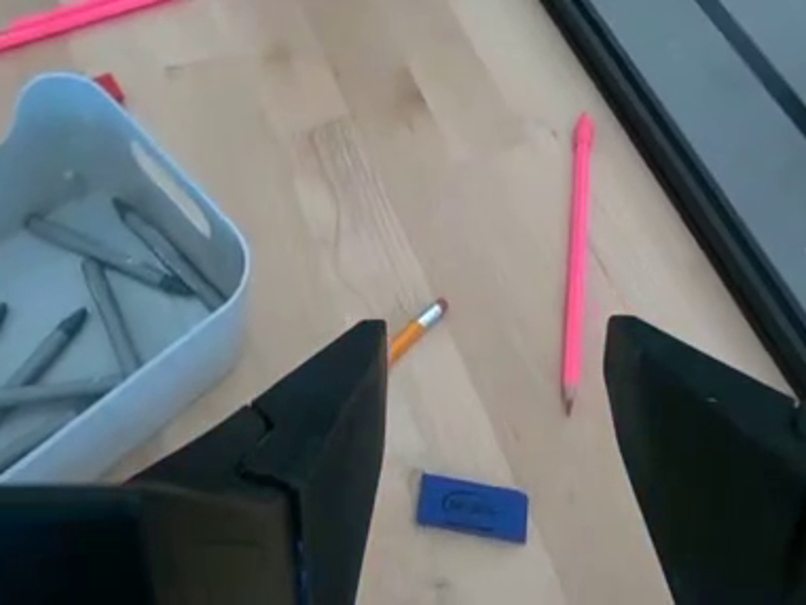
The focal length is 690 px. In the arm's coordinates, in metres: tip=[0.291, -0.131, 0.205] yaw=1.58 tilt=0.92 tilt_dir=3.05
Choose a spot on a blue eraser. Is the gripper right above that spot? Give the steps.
Blue eraser: pixel (472, 504)
Where the gripper would land: (388, 534)
Gap right in the picture ≈ 0.035 m
Gap up in the picture ≈ 0.012 m
Picture right, in the arm's axes = (cos(yaw), sin(yaw)) = (cos(1.58), sin(1.58)) = (-0.009, 1.000)
Picture up, in the arm's axes = (-sin(yaw), cos(yaw)) = (-1.000, -0.009)
Move = gap right × picture right + gap up × picture up = 0.035 × (-0.009, 1.000) + 0.012 × (-1.000, -0.009) = (-0.012, 0.035) m
New position = tip + move = (0.291, -0.131) + (-0.012, 0.035) = (0.279, -0.096) m
Distance to move = √((-0.012)² + 0.035²) = 0.037 m
Lined up (within 0.02 m)? 0.037 ≥ 0.02, so no
